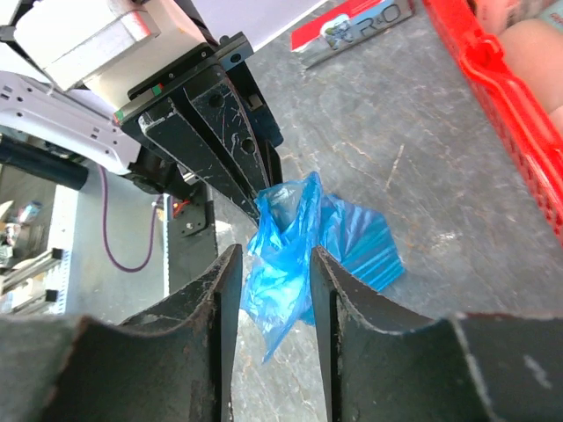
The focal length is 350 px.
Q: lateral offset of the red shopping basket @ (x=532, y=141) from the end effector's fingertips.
Should be 4.8 in to the right.
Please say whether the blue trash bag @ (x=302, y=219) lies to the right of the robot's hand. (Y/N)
Y
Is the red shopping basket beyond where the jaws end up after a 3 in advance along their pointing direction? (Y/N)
N
